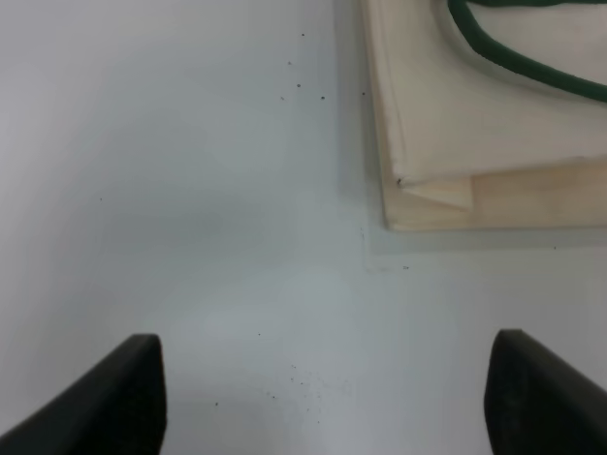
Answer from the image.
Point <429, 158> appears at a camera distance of 38.5 centimetres.
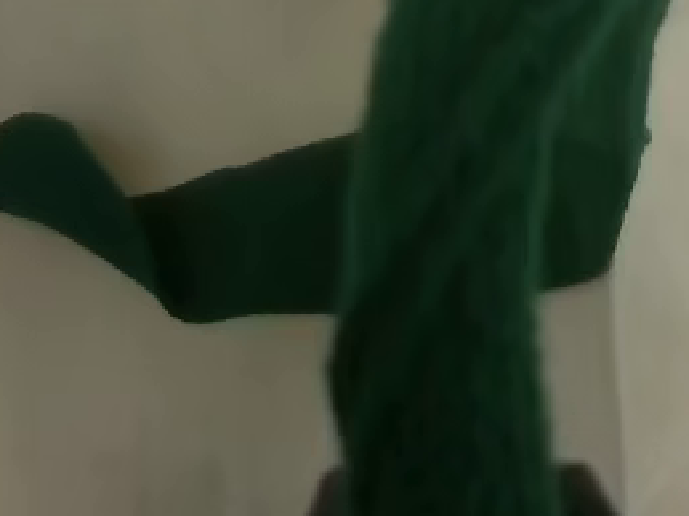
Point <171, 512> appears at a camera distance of 44.2 centimetres.
